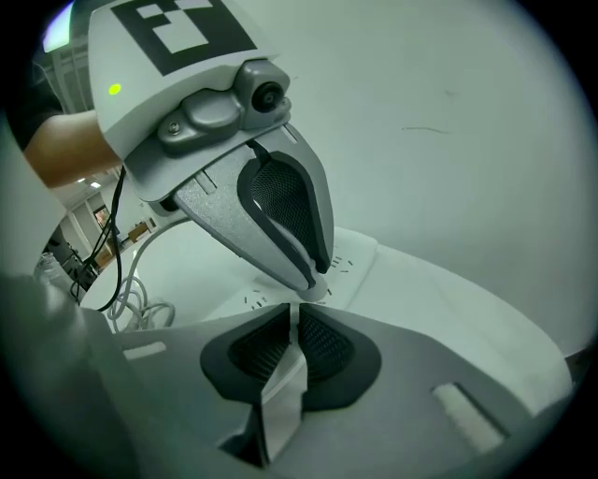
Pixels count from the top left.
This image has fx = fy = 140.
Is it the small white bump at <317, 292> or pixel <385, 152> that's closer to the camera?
small white bump at <317, 292>
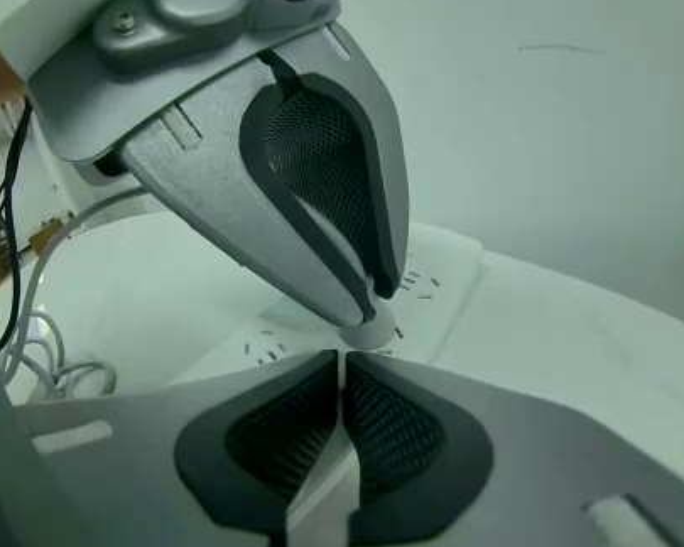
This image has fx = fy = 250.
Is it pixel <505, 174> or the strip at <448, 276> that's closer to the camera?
strip at <448, 276>
